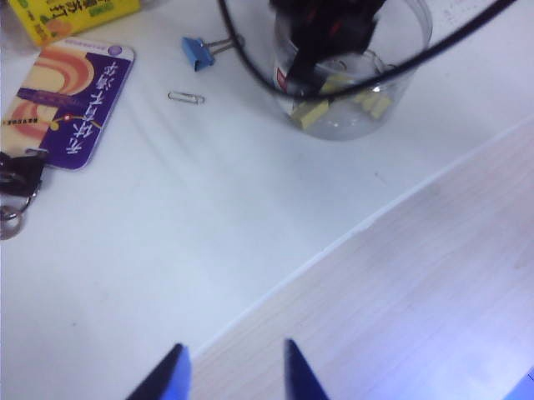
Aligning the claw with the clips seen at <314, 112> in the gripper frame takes 3.5 centimetres to the right and 0.5 centimetres up.
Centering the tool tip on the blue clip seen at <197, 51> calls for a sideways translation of 5.3 centimetres to the left.
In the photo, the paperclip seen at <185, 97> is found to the left of the gripper.
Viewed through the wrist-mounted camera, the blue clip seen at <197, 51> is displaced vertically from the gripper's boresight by 3.8 centimetres up.
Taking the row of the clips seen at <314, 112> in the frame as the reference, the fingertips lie below it.
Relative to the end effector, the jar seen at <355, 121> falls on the right.
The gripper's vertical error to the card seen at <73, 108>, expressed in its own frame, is 0.5 centimetres up.
